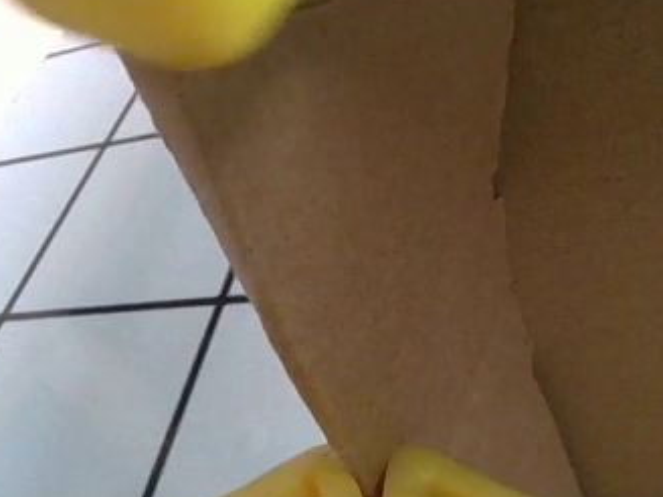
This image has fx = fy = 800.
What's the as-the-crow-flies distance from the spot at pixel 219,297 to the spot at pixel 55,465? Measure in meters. I'd say 0.072 m.
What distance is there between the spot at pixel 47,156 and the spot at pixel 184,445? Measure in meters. Roughly 0.209 m.
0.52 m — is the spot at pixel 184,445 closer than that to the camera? yes
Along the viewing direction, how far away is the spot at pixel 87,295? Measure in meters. Approximately 0.301 m.
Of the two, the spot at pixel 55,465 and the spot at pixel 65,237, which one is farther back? The spot at pixel 65,237 is the farther one.
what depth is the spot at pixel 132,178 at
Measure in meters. About 0.345 m.
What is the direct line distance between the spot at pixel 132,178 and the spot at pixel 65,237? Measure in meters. That's roughly 0.037 m.
